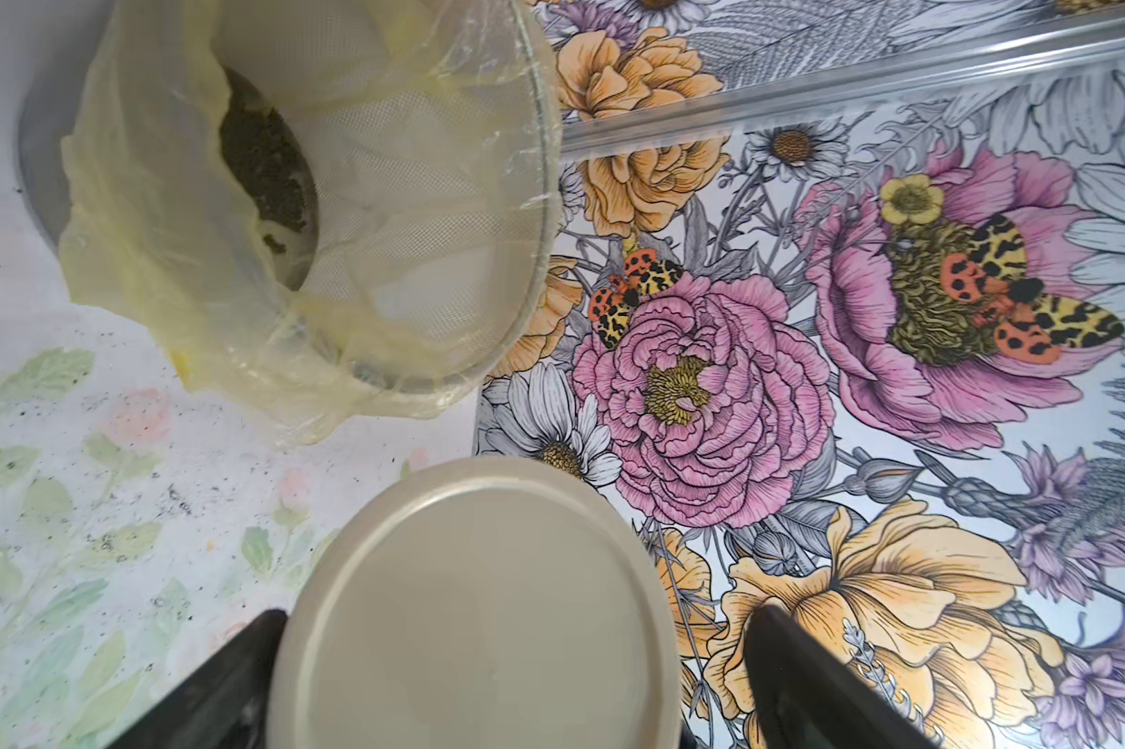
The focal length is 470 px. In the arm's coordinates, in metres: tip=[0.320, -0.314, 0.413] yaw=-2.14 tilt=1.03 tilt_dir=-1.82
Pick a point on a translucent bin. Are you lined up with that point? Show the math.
Translucent bin: at (510, 187)
Going straight down, the gripper lands at: (12, 387)
Error right in the image ≈ 0.247 m
Error up in the image ≈ 0.130 m
Image right, in the arm's axes = (cos(yaw), sin(yaw)) = (cos(-2.14), sin(-2.14)) = (-0.539, -0.842)
Image up, in the arm's axes = (-sin(yaw), cos(yaw)) = (0.842, -0.539)
Move = error right × image right + error up × image up = 0.247 × (-0.539, -0.842) + 0.130 × (0.842, -0.539) = (-0.024, -0.278) m
Target = tip + move = (0.320, -0.314) + (-0.024, -0.278) = (0.296, -0.592) m
Distance to move = √((-0.024)² + (-0.278)²) = 0.279 m
Lined up (within 0.02 m)? 0.279 ≥ 0.02, so no
